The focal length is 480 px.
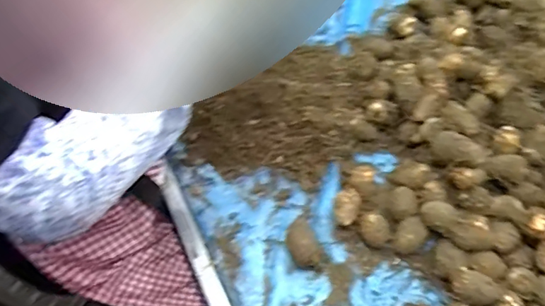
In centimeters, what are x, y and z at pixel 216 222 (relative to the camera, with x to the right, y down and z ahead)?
(-7.0, 9.2, 64.3)

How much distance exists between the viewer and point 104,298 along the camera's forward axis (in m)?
0.646

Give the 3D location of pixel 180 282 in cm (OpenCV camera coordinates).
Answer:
(-12.2, 17.7, 67.2)

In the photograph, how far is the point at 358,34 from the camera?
79.8cm

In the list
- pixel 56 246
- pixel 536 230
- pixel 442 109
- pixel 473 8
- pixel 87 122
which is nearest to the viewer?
pixel 87 122

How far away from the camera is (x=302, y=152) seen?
0.678 meters

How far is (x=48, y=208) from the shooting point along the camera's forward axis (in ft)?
1.468

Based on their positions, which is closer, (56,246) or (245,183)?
(56,246)

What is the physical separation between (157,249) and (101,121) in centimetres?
23.8

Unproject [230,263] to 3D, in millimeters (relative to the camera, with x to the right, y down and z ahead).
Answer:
(-50, 139, 607)

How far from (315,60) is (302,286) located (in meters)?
0.367

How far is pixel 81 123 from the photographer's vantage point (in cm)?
48.2

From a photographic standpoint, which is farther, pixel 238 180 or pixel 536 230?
pixel 238 180

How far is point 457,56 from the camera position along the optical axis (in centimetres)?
67.1

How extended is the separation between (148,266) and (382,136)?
368mm

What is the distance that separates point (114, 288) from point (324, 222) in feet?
0.924

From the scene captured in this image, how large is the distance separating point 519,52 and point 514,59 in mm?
15

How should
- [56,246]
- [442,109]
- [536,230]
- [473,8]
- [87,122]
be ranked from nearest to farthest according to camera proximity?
[87,122]
[536,230]
[56,246]
[442,109]
[473,8]

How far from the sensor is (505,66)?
0.674m

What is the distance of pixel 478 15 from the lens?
77.5 centimetres

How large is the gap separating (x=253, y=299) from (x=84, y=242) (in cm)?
21.0

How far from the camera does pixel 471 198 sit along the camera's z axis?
22.81 inches
